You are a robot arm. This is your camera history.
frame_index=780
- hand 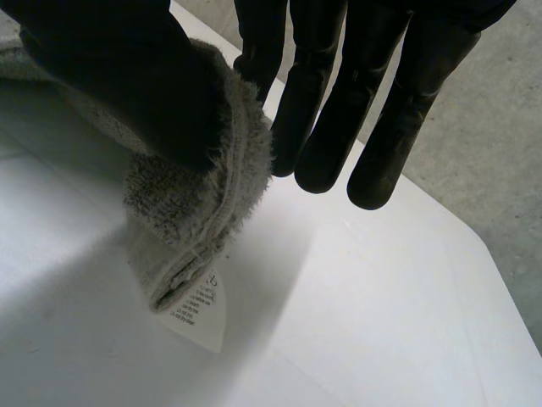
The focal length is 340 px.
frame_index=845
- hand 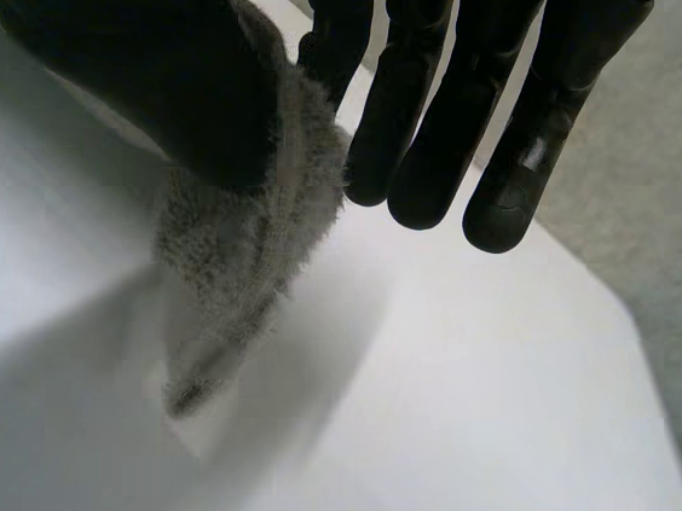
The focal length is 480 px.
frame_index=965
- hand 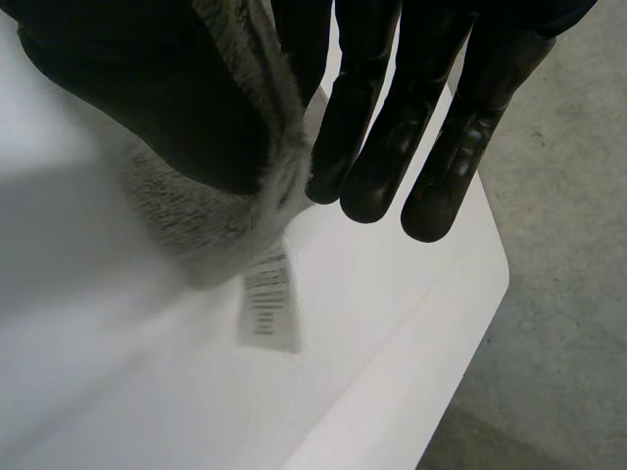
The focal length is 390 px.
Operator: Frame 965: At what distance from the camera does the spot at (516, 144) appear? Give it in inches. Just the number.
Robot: 25
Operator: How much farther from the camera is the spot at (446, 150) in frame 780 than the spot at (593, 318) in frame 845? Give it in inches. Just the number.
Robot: 3
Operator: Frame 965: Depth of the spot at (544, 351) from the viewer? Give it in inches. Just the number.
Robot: 29
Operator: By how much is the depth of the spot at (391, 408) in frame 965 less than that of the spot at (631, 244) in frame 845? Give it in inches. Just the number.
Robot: 10
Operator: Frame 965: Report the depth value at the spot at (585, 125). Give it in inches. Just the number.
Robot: 23
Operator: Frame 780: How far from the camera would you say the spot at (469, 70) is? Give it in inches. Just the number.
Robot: 22
